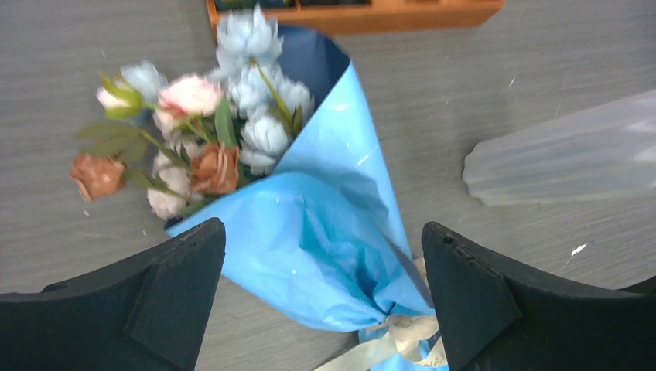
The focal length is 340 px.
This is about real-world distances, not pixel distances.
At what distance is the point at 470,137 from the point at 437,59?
0.11m

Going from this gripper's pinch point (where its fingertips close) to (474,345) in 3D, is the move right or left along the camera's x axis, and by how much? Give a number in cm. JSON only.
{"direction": "right", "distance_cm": 4.5}

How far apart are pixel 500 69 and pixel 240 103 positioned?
1.162 feet

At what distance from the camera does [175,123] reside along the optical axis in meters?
0.30

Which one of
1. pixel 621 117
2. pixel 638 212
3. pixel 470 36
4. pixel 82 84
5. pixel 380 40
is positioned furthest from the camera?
pixel 638 212

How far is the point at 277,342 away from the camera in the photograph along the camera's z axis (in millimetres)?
350

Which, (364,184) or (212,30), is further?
(212,30)

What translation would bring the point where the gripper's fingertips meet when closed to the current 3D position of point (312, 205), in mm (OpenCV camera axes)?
(-10, -2, 151)

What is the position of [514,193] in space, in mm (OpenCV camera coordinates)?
(200, 6, 354)

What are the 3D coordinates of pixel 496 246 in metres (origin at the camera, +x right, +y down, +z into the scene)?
(0.215, 0.074, 0.423)

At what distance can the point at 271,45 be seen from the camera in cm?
31.1

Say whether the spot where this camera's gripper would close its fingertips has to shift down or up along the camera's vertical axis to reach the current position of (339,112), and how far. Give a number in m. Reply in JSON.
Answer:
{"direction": "up", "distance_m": 0.082}

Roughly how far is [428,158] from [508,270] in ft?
1.10

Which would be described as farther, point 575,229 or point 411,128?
point 575,229

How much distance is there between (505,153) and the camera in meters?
0.35

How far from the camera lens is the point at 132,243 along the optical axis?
1.068ft

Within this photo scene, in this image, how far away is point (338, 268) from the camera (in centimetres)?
29.9

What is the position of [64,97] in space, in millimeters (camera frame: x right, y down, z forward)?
(-256, -88, 322)

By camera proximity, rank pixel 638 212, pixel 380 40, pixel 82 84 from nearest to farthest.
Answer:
pixel 82 84, pixel 380 40, pixel 638 212

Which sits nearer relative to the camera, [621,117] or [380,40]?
[621,117]

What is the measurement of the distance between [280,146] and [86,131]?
17.1 cm

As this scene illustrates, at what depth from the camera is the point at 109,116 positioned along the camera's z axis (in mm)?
281

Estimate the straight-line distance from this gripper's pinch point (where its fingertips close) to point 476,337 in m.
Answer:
0.07

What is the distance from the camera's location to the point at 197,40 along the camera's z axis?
356 mm

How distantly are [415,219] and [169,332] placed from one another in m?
0.34

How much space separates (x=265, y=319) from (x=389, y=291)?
14.4cm

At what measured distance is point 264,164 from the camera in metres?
0.29
